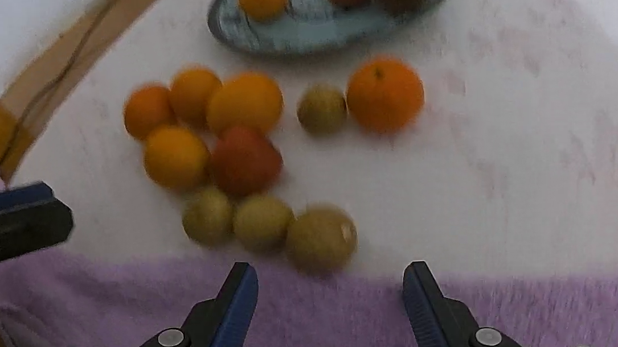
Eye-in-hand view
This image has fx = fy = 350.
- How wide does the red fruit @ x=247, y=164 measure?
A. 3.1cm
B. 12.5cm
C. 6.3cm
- A
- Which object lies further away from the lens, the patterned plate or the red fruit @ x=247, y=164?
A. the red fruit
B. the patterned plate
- B
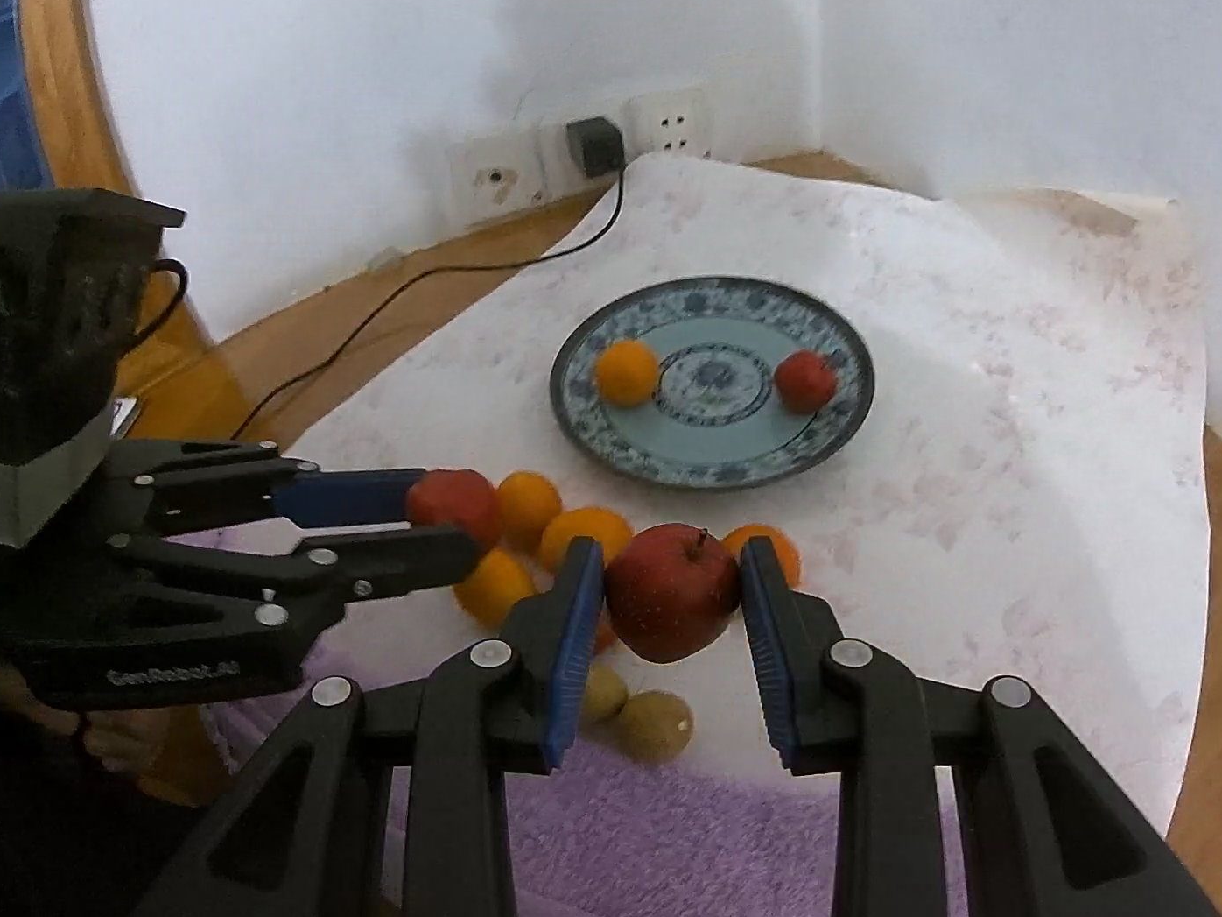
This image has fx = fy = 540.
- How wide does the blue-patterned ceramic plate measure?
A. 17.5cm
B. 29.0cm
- A
